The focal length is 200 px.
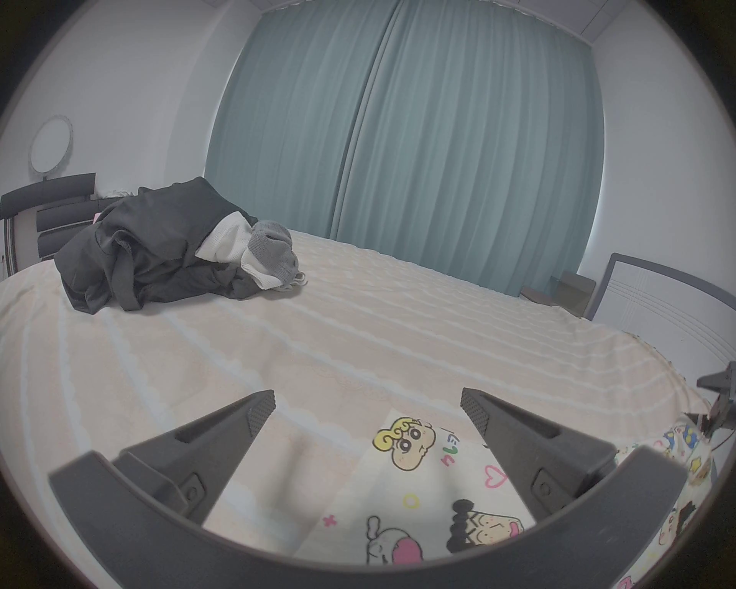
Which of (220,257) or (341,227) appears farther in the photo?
(341,227)

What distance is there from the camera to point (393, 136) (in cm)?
103.9

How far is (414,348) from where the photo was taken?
27.3cm

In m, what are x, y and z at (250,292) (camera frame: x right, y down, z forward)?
(-0.185, -0.002, 0.290)

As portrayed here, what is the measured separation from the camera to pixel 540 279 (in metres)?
1.12

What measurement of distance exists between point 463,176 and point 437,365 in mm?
1218

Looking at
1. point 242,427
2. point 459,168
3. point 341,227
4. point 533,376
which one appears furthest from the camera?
point 341,227

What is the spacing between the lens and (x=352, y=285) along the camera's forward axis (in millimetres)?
456

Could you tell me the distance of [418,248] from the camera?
1220 mm

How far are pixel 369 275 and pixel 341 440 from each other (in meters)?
0.46

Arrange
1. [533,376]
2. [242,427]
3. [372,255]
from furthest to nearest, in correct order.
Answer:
1. [372,255]
2. [533,376]
3. [242,427]

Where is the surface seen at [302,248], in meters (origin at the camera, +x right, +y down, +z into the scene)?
(-0.232, -0.166, 0.697)

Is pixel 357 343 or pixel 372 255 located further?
pixel 372 255

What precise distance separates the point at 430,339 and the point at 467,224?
1.07m

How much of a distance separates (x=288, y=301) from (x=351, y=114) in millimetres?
1420

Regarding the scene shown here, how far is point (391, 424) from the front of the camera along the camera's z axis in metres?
0.15

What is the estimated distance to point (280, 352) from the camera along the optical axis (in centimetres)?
20.2

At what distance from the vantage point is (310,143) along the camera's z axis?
1.18 m

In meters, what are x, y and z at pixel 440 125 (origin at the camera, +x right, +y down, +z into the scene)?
(0.456, -1.033, 0.943)

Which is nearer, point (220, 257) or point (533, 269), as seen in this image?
point (220, 257)

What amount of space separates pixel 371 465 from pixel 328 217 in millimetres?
1384

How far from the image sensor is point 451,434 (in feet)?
0.48

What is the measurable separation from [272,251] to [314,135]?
1.38 m
